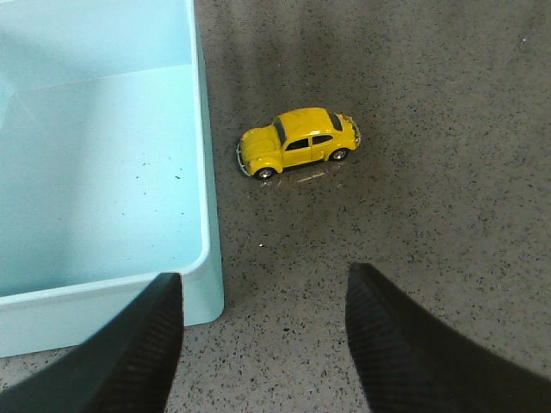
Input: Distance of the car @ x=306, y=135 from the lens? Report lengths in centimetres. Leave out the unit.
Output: 35.8
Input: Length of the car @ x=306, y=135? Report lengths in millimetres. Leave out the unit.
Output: 111
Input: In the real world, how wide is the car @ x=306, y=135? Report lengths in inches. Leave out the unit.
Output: 1.9
